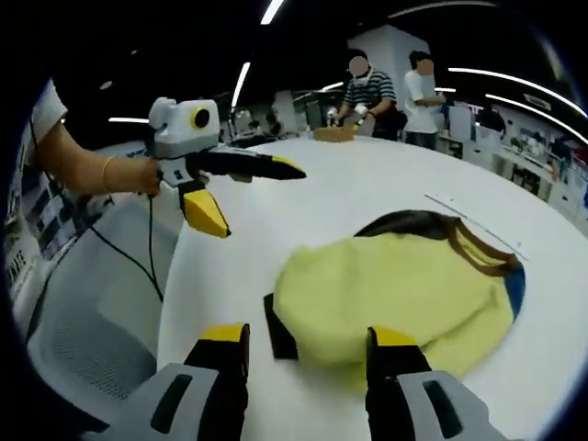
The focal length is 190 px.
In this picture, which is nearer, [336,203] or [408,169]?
[336,203]

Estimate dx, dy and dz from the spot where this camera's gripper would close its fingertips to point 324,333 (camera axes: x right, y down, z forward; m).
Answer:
(0.004, 0.017, 0.005)

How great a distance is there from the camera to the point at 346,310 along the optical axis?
14.6 cm

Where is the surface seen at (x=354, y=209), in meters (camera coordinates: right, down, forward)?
(0.099, -0.053, 0.373)

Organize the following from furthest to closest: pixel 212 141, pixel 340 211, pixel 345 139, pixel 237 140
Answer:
pixel 237 140
pixel 345 139
pixel 340 211
pixel 212 141

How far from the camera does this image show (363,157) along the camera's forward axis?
721mm

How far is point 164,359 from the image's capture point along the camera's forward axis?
6.00 inches

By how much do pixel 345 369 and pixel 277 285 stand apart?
0.104 meters

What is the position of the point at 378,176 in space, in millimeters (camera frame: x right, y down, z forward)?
(215, -172, 514)

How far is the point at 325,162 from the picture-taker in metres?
0.721

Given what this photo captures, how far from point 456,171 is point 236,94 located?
5.585 metres

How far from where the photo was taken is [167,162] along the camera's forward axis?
0.533 feet

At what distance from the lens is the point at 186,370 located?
5.2cm

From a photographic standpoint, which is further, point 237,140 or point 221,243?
point 237,140

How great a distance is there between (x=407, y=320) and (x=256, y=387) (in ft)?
0.472

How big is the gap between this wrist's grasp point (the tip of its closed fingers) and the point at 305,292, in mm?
40

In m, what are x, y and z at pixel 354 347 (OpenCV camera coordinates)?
(0.036, 0.080, 0.122)

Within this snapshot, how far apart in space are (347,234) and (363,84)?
1595mm

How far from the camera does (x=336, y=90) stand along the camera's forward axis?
399.0 centimetres

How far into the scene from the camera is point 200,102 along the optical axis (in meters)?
0.157

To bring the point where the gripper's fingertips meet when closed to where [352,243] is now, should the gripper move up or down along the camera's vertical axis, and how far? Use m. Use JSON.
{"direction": "up", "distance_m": 0.048}

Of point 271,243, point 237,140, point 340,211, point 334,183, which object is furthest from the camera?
point 237,140

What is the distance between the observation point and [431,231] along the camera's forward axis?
0.262 metres

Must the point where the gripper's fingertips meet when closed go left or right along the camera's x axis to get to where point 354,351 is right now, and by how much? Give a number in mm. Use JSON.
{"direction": "right", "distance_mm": 25}
